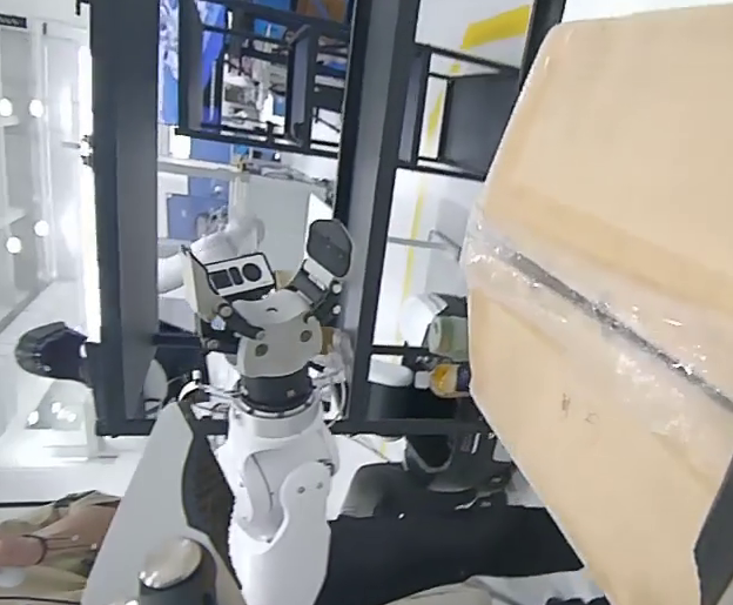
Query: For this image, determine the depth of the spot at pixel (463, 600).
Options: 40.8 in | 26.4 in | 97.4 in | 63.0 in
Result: 40.8 in
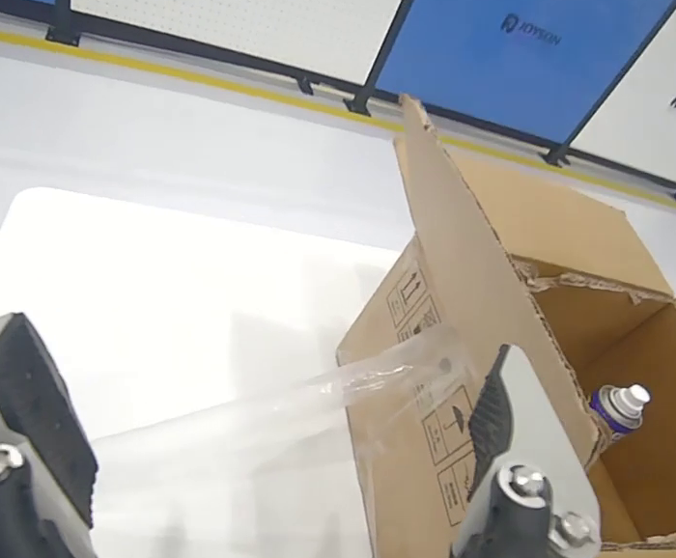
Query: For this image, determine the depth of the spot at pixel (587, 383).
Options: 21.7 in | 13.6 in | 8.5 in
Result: 21.7 in
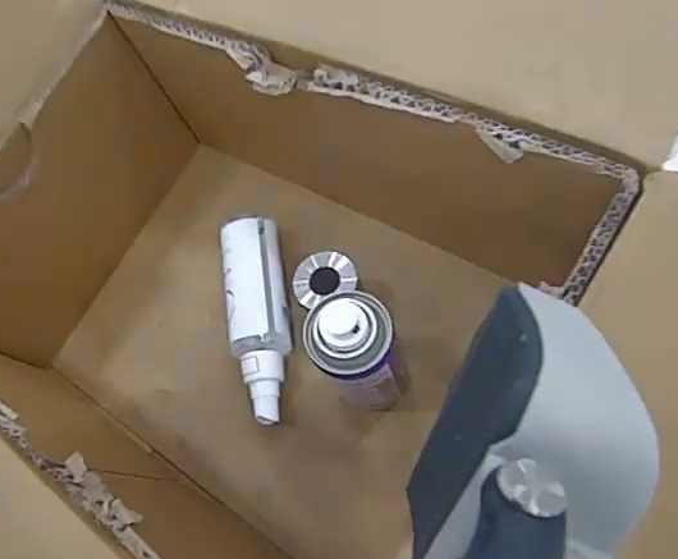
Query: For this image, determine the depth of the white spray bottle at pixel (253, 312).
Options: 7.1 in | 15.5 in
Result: 15.5 in
